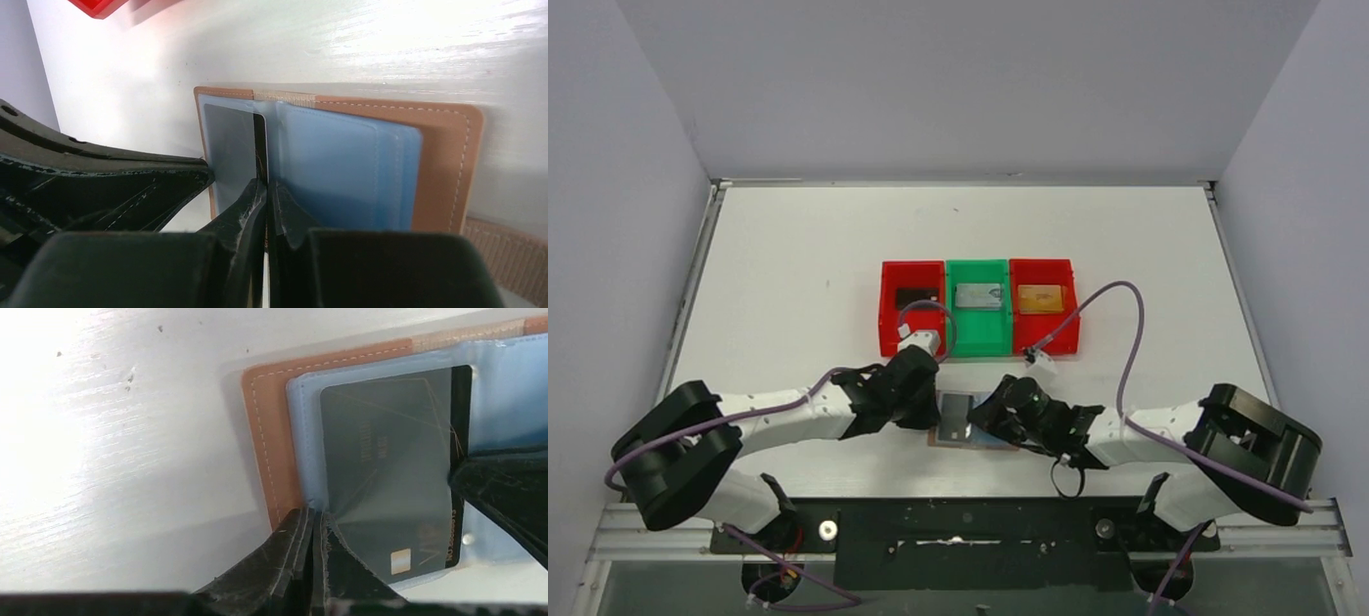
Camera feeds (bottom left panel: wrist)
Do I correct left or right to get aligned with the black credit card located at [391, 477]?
right
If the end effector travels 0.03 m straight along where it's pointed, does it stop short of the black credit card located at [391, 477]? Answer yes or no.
No
